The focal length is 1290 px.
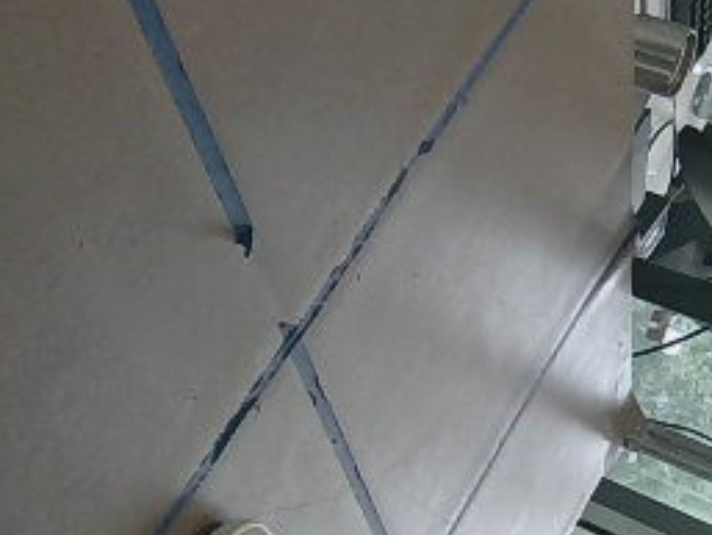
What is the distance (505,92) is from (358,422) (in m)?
0.218

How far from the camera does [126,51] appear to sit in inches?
18.68

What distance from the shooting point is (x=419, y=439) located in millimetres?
874

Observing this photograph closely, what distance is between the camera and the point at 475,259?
0.842 m

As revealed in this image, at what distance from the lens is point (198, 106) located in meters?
0.523

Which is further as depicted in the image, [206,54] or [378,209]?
[378,209]

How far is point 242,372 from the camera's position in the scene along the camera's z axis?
0.626 m

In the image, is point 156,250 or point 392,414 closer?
point 156,250

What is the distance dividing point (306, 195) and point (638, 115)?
0.507 metres

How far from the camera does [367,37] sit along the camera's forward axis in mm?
618

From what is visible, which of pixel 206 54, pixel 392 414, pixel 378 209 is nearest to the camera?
pixel 206 54

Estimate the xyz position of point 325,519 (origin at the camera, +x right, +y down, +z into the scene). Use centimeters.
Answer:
(-1.9, 15.2, 77.6)

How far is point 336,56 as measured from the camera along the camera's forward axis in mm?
603

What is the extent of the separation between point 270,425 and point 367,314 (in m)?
0.093

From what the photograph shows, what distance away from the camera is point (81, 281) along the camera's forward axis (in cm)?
49.6

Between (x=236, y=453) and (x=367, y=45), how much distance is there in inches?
8.19

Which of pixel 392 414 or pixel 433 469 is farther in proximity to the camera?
pixel 433 469

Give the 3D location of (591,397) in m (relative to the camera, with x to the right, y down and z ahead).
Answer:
(0.234, 0.129, 1.266)

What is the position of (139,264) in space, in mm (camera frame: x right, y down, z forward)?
(-84, 0, 525)

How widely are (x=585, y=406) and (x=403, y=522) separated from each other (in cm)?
40.5

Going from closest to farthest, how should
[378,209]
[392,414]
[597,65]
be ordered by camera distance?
1. [378,209]
2. [392,414]
3. [597,65]

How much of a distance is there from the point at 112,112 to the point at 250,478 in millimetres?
253

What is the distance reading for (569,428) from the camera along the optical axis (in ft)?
4.027
